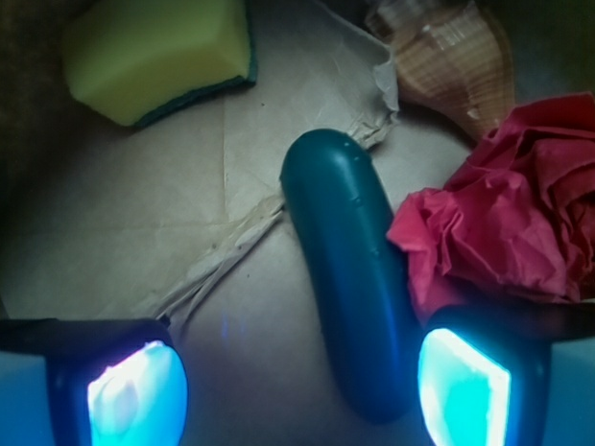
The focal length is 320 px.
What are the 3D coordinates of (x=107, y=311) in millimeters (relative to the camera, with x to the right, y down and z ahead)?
(-61, 28, 96)

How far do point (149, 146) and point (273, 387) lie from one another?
0.287 feet

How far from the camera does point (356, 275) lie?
0.07 m

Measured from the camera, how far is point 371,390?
2.86 inches

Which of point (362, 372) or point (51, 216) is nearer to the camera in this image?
point (362, 372)

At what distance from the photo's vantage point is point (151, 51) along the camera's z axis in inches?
3.16

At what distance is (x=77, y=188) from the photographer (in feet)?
0.35

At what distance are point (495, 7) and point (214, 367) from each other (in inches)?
5.19

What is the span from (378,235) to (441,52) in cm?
4.8

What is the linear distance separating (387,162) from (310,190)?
3.4 centimetres

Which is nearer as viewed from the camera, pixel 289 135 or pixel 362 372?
pixel 362 372

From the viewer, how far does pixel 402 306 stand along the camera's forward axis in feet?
0.23

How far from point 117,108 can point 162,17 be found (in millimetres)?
30

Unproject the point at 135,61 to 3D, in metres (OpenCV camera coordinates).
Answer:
(-0.043, -0.043, 0.081)

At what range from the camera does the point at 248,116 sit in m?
0.10

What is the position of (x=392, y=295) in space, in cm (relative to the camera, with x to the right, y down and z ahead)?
(2.1, 1.6, 7.1)

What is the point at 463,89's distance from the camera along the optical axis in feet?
0.27

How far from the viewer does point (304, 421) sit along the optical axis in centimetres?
9.1

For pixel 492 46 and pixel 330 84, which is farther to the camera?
pixel 330 84

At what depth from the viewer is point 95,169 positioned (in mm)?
106
